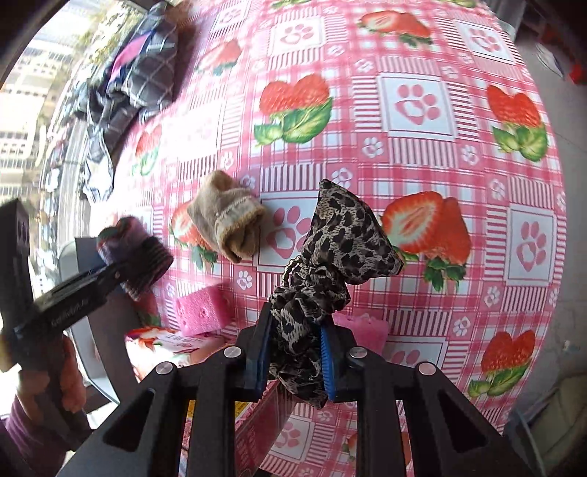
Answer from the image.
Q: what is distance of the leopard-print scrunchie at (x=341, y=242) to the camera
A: ~4.0 in
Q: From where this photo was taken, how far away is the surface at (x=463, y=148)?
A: ~5.6 in
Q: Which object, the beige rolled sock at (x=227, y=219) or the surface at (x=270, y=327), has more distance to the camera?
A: The beige rolled sock at (x=227, y=219)
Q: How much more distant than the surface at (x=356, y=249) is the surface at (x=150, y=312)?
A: ~7.3 in
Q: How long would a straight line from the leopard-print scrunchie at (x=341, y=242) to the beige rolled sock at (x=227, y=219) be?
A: ~4.5 in
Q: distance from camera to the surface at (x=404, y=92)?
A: ~6.1 in
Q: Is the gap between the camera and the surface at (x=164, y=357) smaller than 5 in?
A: Nope
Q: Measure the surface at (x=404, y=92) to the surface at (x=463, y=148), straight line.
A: ~2.9 in
